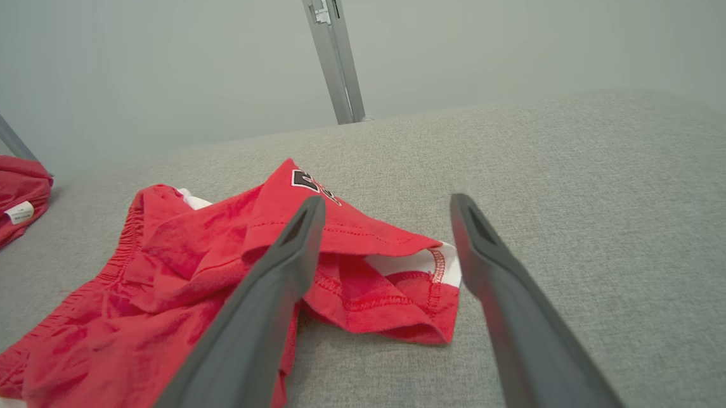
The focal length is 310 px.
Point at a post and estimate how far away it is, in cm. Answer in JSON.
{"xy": [328, 35], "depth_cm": 66.7}
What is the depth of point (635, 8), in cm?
58.7
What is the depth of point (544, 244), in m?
0.211
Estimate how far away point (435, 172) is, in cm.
29.7
